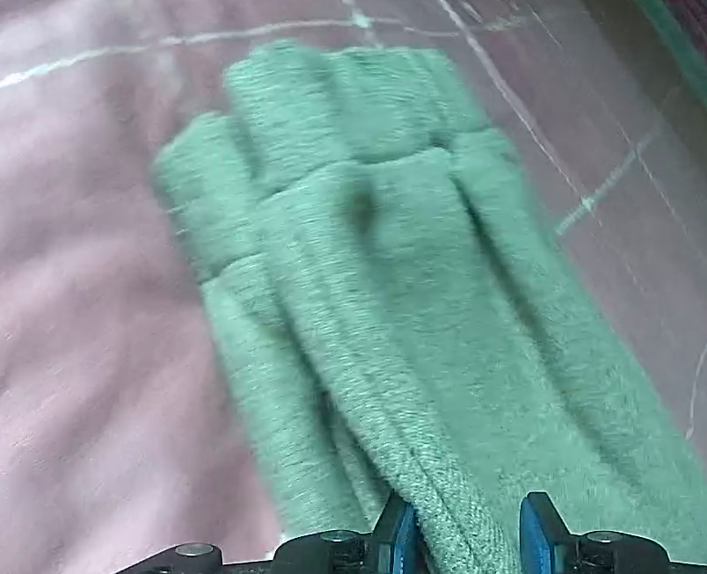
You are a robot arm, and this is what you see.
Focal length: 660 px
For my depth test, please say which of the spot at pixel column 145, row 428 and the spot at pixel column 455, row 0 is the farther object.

The spot at pixel column 455, row 0

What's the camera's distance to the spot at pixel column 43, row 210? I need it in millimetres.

Roughly 166 millimetres

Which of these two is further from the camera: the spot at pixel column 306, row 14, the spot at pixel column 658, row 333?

The spot at pixel column 658, row 333

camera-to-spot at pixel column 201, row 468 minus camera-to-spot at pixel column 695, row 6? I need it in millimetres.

Roughly -1492 millimetres

